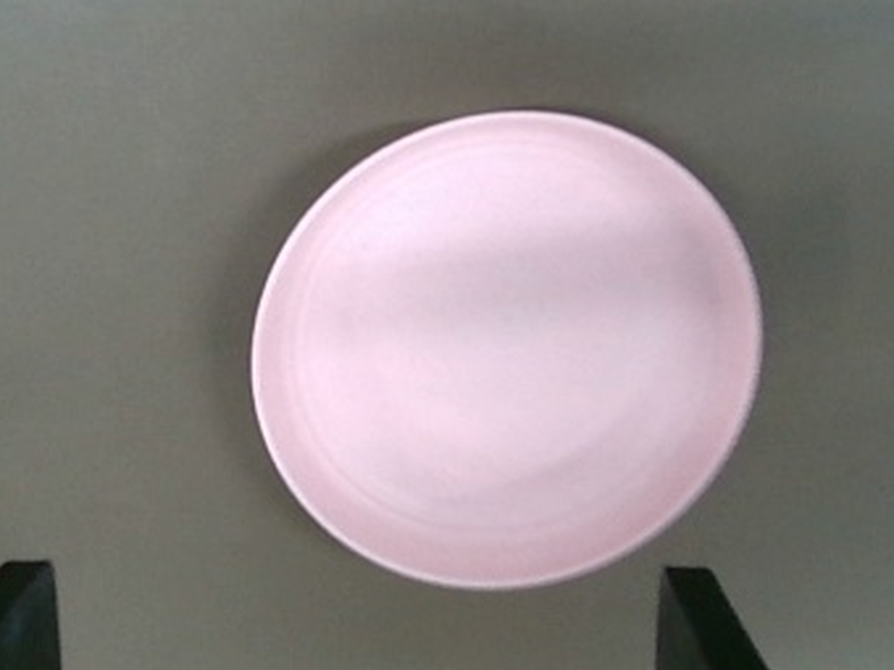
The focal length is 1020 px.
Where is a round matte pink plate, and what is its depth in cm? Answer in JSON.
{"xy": [508, 324], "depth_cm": 42.3}
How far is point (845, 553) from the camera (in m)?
0.47
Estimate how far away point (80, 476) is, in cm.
42.2
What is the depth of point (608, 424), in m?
0.44
